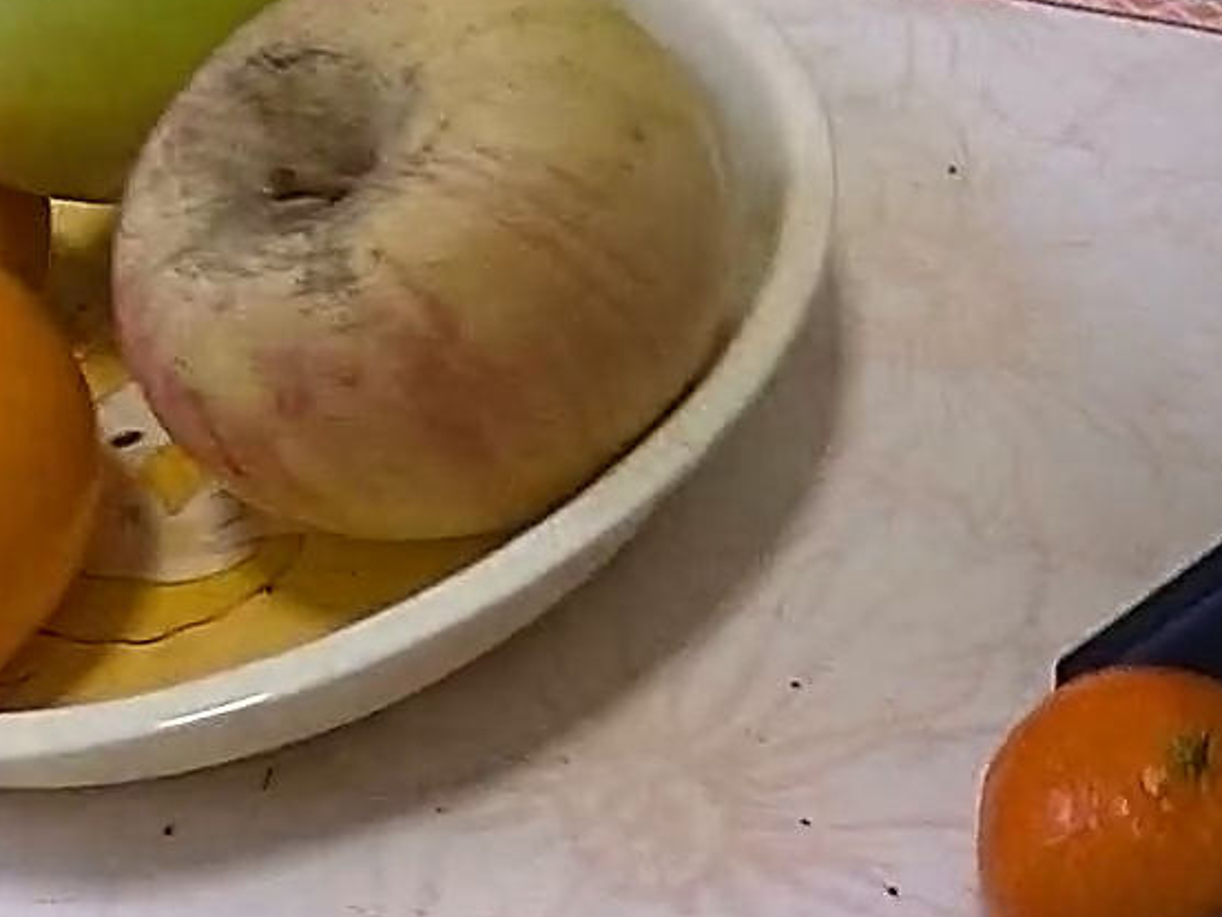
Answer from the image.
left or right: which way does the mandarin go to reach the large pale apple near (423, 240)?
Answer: left
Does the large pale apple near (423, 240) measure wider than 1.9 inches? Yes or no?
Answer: yes
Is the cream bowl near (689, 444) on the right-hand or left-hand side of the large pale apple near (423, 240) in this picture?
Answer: right
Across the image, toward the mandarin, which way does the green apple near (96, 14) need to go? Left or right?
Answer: right
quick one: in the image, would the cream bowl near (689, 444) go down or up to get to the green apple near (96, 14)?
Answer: up
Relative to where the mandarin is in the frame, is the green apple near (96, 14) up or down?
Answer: up
